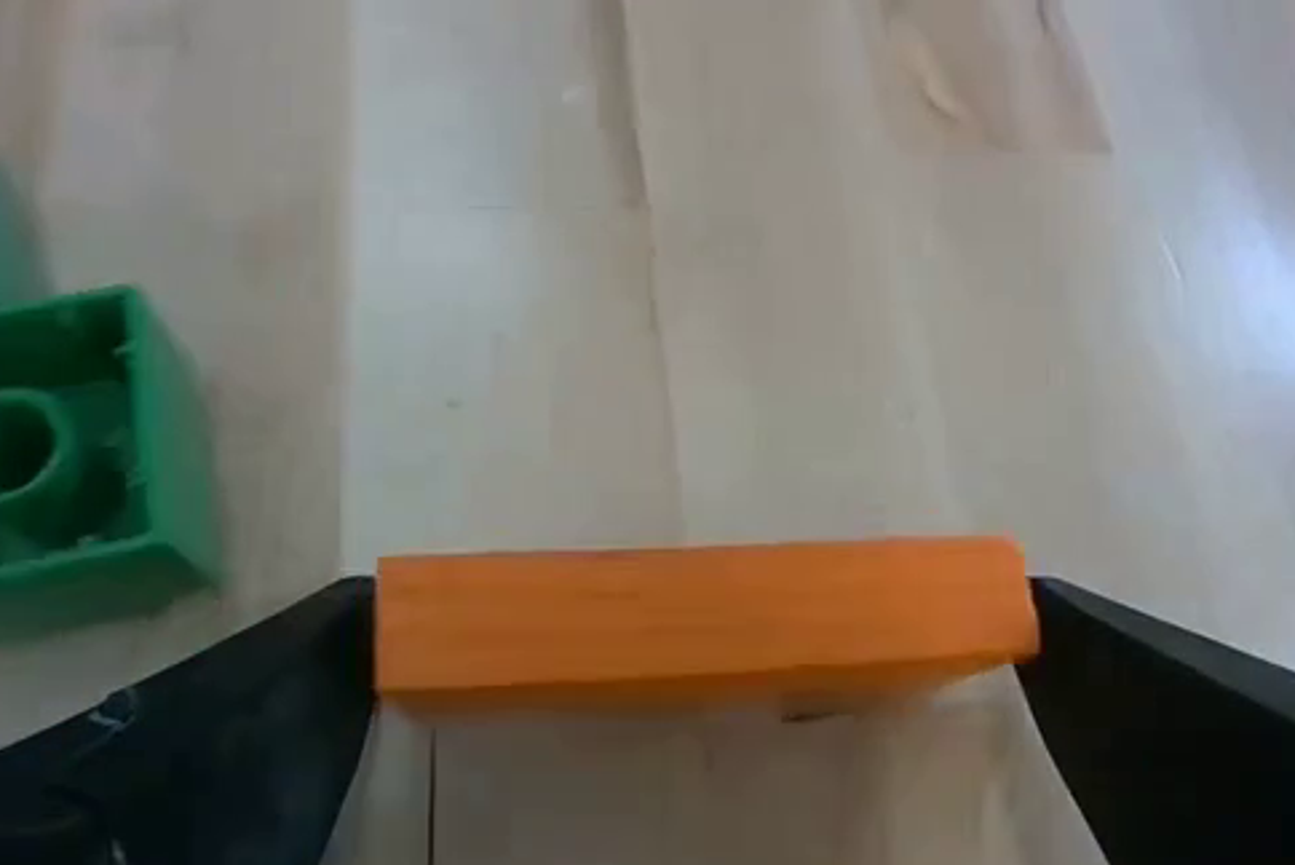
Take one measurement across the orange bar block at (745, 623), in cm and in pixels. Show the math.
Real size ≈ 7.0 cm
Edge pixels: (379, 636), (1031, 613)
Size in pixels = √((1031 − 379)² + (636 − 613)²) = 652 px
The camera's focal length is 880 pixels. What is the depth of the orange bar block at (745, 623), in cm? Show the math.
Distance from the camera = focal length × real size ÷ size in pixels = 880 × 7.0 ÷ 652 = 9.4 cm
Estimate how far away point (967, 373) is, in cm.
13.6
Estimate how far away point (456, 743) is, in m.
0.107
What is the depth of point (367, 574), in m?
0.113
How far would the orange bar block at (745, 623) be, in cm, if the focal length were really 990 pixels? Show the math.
Distance from the camera = focal length × real size ÷ size in pixels = 990 × 7.0 ÷ 652 = 10.6 cm
